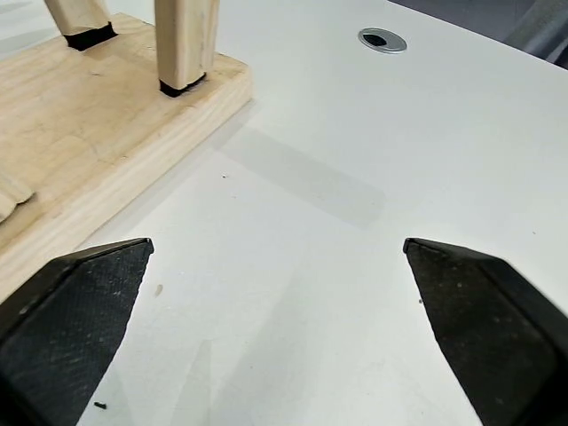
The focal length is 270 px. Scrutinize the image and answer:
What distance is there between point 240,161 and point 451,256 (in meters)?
0.151

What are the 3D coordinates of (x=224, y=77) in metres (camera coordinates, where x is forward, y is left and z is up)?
(0.195, 0.041, 0.111)

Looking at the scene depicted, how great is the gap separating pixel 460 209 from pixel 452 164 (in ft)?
0.149

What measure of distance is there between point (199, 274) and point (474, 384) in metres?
0.122

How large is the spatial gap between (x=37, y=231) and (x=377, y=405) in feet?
0.569

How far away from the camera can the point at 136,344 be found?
0.124 meters

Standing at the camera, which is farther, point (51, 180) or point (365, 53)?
point (365, 53)

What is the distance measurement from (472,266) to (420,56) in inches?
13.38

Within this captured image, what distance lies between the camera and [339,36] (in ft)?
1.024

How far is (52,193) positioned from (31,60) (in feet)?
0.426

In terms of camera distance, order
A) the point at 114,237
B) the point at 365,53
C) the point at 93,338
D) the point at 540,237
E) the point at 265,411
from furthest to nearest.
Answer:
the point at 365,53 → the point at 540,237 → the point at 114,237 → the point at 265,411 → the point at 93,338

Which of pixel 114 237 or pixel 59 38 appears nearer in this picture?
pixel 114 237

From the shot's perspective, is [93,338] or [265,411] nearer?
[93,338]

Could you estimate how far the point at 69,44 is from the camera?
7.64 inches

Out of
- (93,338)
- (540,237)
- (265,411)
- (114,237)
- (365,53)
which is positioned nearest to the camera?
(93,338)

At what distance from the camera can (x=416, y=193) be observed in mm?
195

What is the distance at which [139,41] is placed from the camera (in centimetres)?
20.9

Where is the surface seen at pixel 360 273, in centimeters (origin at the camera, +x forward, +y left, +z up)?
(15.7, -4.7, -2.5)

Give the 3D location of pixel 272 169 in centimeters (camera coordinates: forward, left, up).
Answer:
(19.2, 0.5, 4.3)

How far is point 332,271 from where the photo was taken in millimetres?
155

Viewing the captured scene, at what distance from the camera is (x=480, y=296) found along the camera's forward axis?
2.45 inches

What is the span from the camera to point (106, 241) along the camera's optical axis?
5.84 inches

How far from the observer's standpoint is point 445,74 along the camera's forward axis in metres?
0.293
